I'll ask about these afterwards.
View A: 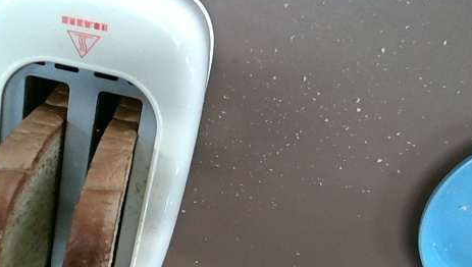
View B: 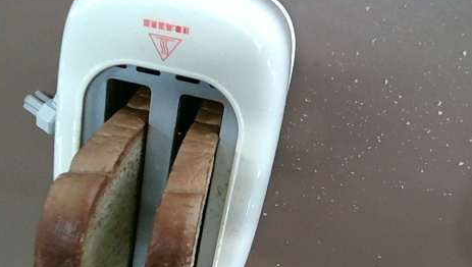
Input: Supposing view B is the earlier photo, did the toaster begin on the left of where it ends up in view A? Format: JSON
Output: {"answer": "no"}
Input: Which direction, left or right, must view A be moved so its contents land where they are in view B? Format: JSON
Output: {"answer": "right"}
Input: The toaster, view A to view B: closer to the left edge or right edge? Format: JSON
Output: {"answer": "right edge"}
